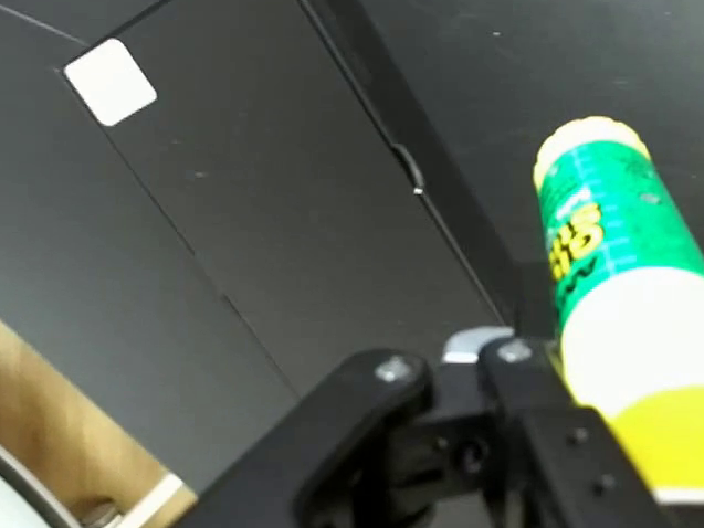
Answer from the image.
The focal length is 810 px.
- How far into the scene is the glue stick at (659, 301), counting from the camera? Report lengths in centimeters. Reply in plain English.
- The camera depth at the glue stick at (659, 301) is 12.6 cm.
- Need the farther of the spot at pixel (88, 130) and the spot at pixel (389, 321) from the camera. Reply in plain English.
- From the camera's viewpoint, the farther of the spot at pixel (88, 130) and the spot at pixel (389, 321) is the spot at pixel (88, 130).
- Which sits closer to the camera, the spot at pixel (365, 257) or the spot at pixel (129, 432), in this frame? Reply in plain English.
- Measured from the camera, the closer of the spot at pixel (365, 257) and the spot at pixel (129, 432) is the spot at pixel (365, 257).
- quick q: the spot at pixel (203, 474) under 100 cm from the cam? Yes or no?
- Yes
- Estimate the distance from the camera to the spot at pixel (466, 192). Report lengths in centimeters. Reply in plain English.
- The distance between the lens and the spot at pixel (466, 192) is 39.0 cm.
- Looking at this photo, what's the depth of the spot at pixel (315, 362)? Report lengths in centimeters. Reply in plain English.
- The range from the camera to the spot at pixel (315, 362) is 35.9 cm.
